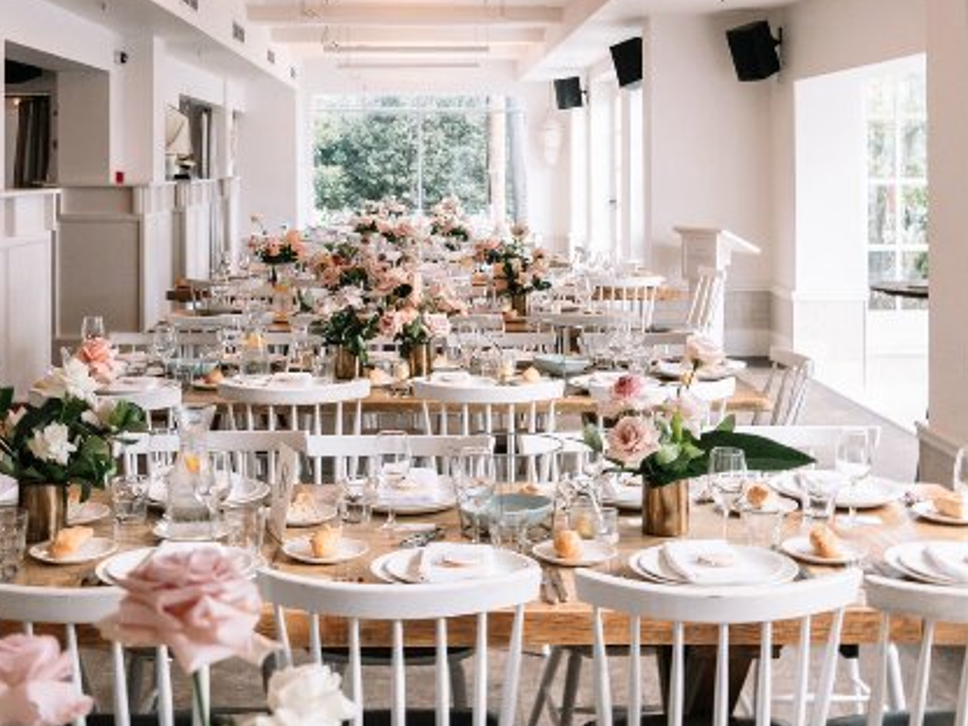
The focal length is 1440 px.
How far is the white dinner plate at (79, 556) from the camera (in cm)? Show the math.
Endpoints: (28, 558), (115, 547)
Actual size ≈ 18.2 cm
Size in pixels = √((115 - 28)² + (558 - 547)²) = 88 px
Distance = focal length × actual size / size in pixels = 1440 × 18.2 / 88 = 297.8 cm
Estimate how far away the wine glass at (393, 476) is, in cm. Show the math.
Endpoints: (403, 434), (386, 525)
Actual size ≈ 23.2 cm
Size in pixels = √((403 - 386)² + (525 - 434)²) = 93 px
Distance = focal length × actual size / size in pixels = 1440 × 23.2 / 93 = 359.2 cm
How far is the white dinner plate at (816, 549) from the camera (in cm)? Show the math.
Endpoints: (780, 544), (862, 557)
Actual size ≈ 16.8 cm
Size in pixels = √((862 - 780)² + (557 - 544)²) = 83 px
Distance = focal length × actual size / size in pixels = 1440 × 16.8 / 83 = 291.5 cm
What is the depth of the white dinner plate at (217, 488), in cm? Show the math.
Endpoints: (146, 490), (269, 487)
Actual size ≈ 29.3 cm
Size in pixels = √((269 - 146)² + (490 - 487)²) = 123 px
Distance = focal length × actual size / size in pixels = 1440 × 29.3 / 123 = 343.0 cm
